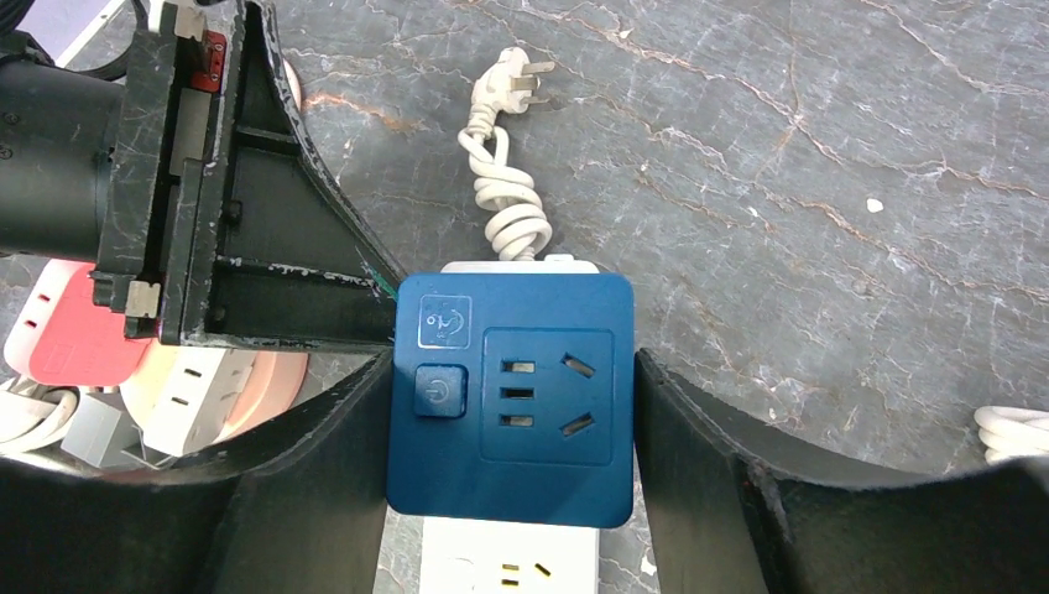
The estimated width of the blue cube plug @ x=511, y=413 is six centimetres.
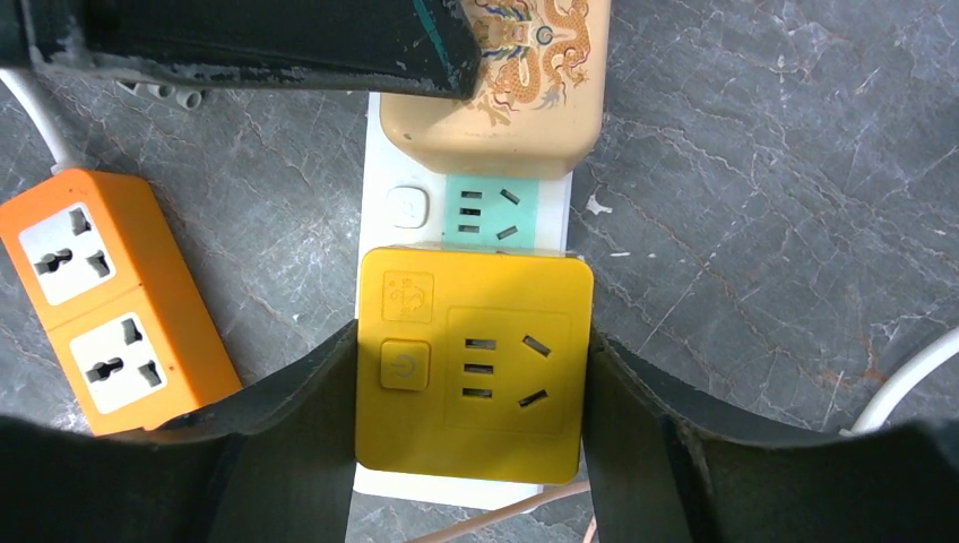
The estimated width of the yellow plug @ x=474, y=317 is six centimetres.
